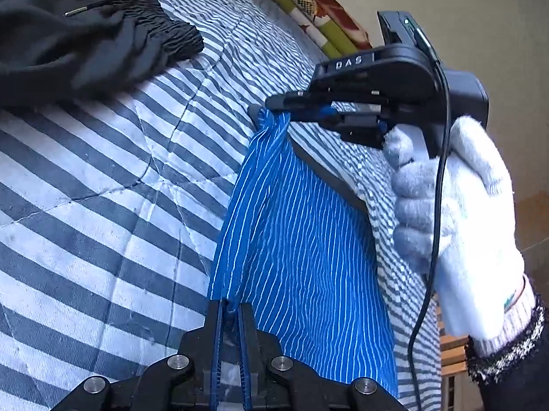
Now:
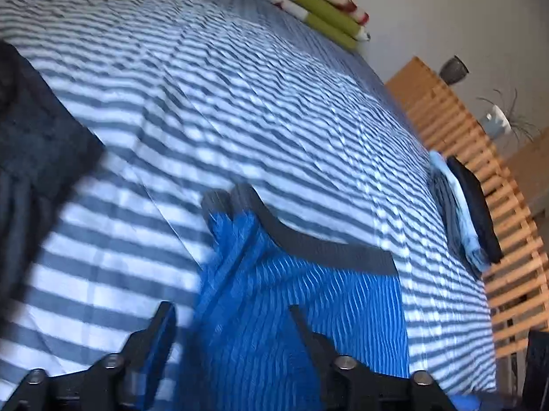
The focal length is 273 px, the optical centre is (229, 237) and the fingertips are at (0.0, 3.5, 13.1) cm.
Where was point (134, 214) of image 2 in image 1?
[211, 93]
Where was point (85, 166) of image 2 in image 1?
[190, 53]
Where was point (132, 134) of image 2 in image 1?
[216, 53]
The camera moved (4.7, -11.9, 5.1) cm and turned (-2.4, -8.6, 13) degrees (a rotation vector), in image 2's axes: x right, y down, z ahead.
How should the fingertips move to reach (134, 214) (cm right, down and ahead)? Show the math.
Match in image 1: (211, 93)
Lens distortion: too large to triangulate
Depth ≈ 16.1 cm
Right of the camera ≈ -5.9 cm
Down from the camera ≈ -1.4 cm
Offset = (right, down, depth) - fingertips = (-5.9, -1.4, 16.1) - (0.0, 3.5, 13.1) = (-5.9, -4.9, 3.0) cm
Would the fingertips close on that exact spot? no
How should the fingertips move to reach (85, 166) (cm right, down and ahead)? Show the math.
Match in image 1: (190, 53)
Lens distortion: too large to triangulate
Depth ≈ 14.7 cm
Right of the camera ≈ -8.9 cm
Down from the camera ≈ -4.4 cm
Offset = (right, down, depth) - fingertips = (-8.9, -4.4, 14.7) - (0.0, 3.5, 13.1) = (-8.9, -7.9, 1.6) cm
Would the fingertips close on that exact spot? no
